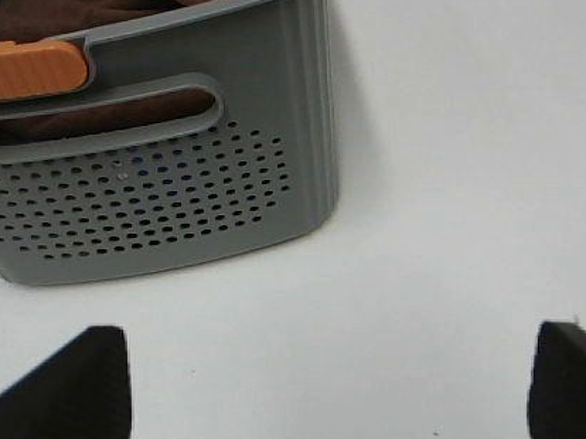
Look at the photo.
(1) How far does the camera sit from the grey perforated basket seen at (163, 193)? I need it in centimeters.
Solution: It's roughly 38.3 centimeters from the lens.
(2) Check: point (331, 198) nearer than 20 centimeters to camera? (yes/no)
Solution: No
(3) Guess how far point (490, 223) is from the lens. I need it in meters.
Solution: It's about 0.444 meters away.
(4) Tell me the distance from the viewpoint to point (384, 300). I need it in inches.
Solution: I'd estimate 16.4 inches.
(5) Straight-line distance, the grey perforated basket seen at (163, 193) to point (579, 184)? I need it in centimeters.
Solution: That's roughly 27.0 centimeters.
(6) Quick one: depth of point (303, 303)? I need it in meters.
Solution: That's 0.424 meters.
